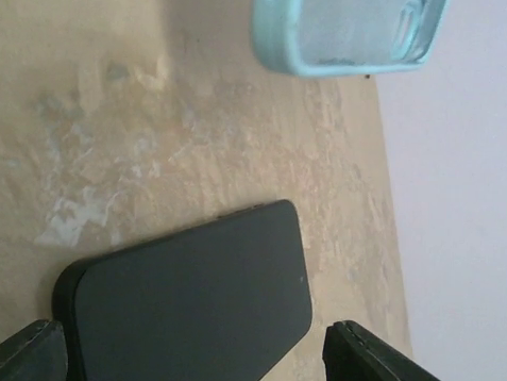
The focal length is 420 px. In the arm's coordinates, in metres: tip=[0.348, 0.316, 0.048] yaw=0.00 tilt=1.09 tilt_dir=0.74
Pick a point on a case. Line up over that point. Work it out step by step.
Case: pixel (351, 5)
Where the gripper would land: (100, 333)
Gap right in the picture ≈ 0.040 m
Gap up in the picture ≈ 0.098 m
Picture right, in the arm's axes = (cos(yaw), sin(yaw)) = (cos(0.00), sin(0.00)) = (1.000, 0.000)
Picture up, in the arm's axes = (-sin(yaw), cos(yaw)) = (0.000, 1.000)
Move = gap right × picture right + gap up × picture up = 0.040 × (1.000, 0.000) + 0.098 × (0.000, 1.000) = (0.040, 0.098) m
Target = tip + move = (0.348, 0.316) + (0.040, 0.098) = (0.388, 0.414) m
Distance to move = √(0.040² + 0.098²) = 0.106 m
Lined up already (within 0.02 m)? 0.106 ≥ 0.02, so no
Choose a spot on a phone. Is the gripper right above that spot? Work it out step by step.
Phone: pixel (191, 314)
Where the gripper would land: (100, 333)
Gap right in the picture ≈ 0.041 m
Gap up in the picture ≈ 0.003 m
Picture right, in the arm's axes = (cos(yaw), sin(yaw)) = (cos(0.00), sin(0.00)) = (1.000, 0.000)
Picture up, in the arm's axes = (-sin(yaw), cos(yaw)) = (0.000, 1.000)
Move = gap right × picture right + gap up × picture up = 0.041 × (1.000, 0.000) + 0.003 × (0.000, 1.000) = (0.041, 0.003) m
Target = tip + move = (0.348, 0.316) + (0.041, 0.003) = (0.389, 0.319) m
Distance to move = √(0.041² + 0.003²) = 0.041 m
Lined up (within 0.02 m)? 0.041 ≥ 0.02, so no
